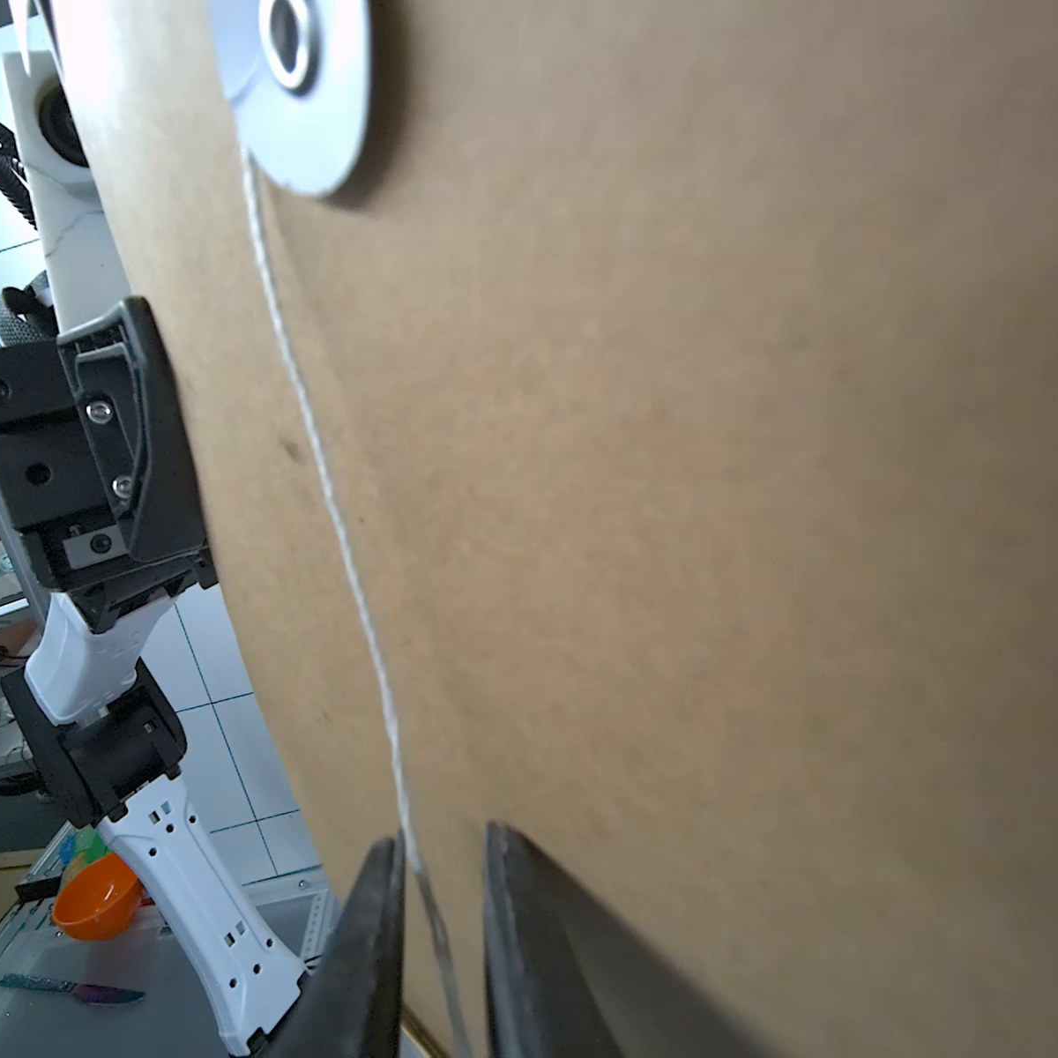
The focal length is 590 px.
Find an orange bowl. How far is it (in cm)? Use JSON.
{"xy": [93, 909], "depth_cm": 74.5}
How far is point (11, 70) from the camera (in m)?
0.17
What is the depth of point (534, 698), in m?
0.08
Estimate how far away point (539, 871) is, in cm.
8.8
